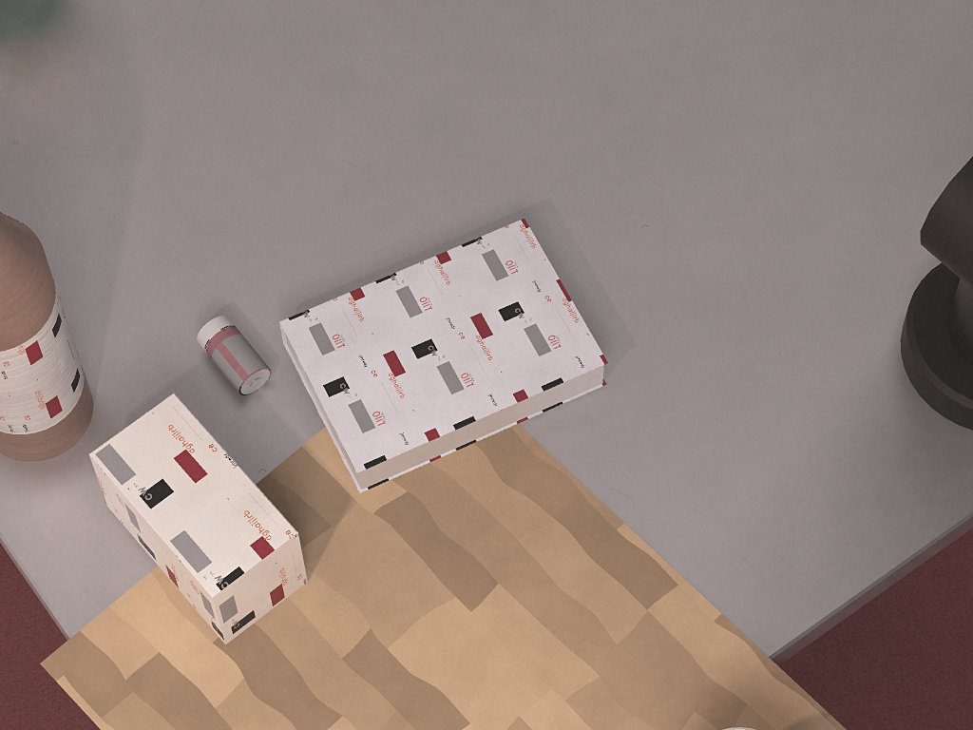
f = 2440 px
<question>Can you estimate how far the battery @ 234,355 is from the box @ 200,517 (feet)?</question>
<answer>0.5 feet</answer>
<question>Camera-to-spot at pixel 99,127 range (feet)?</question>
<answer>5.6 feet</answer>
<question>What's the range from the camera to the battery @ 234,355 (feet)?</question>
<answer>5.3 feet</answer>
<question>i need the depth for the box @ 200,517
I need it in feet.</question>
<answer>4.9 feet</answer>
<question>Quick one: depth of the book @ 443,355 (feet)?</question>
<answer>5.2 feet</answer>
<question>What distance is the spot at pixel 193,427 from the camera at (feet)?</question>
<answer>5.0 feet</answer>
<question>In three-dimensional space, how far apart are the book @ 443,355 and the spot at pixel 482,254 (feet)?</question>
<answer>0.3 feet</answer>
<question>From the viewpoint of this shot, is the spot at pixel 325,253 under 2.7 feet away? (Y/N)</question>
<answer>N</answer>
